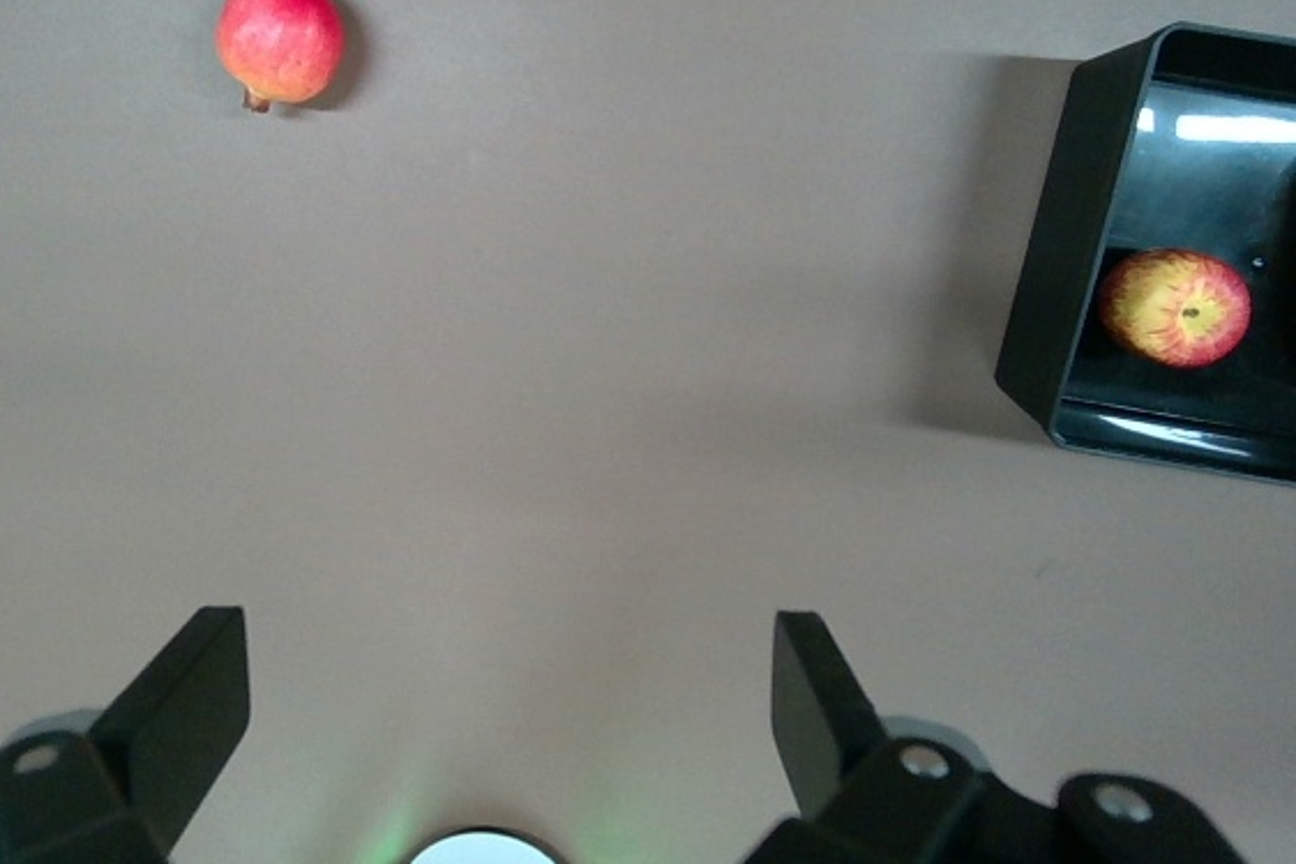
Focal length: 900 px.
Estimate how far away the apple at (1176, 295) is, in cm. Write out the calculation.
True size ≈ 7.0 cm
Edges: (1166, 367), (1183, 253)
Size in pixels = √((1183 - 1166)² + (367 - 253)²) = 115 px
Depth = focal length × true size / size in pixels = 900 × 7.0 / 115 = 54.8 cm
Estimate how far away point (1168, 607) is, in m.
0.639
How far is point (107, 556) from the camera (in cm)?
68.3
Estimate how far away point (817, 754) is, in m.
0.123
